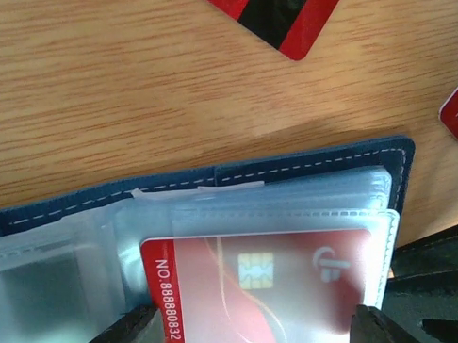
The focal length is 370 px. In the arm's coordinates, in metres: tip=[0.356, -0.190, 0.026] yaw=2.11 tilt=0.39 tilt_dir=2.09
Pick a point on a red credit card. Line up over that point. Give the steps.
Red credit card: pixel (258, 308)
Where the gripper would land: (253, 320)
Gap right in the picture ≈ 0.002 m
Gap up in the picture ≈ 0.003 m
Picture right, in the arm's axes = (cos(yaw), sin(yaw)) = (cos(2.11), sin(2.11)) = (-0.513, 0.858)
Picture up, in the arm's axes = (-sin(yaw), cos(yaw)) = (-0.858, -0.513)
Move = gap right × picture right + gap up × picture up = 0.002 × (-0.513, 0.858) + 0.003 × (-0.858, -0.513) = (-0.004, 0.000) m
New position = tip + move = (0.356, -0.190) + (-0.004, 0.000) = (0.352, -0.190) m
Length of the move = √((-0.004)² + 0.000²) = 0.004 m
Lined up before moving (within 0.02 m)? 0.004 < 0.02, so yes
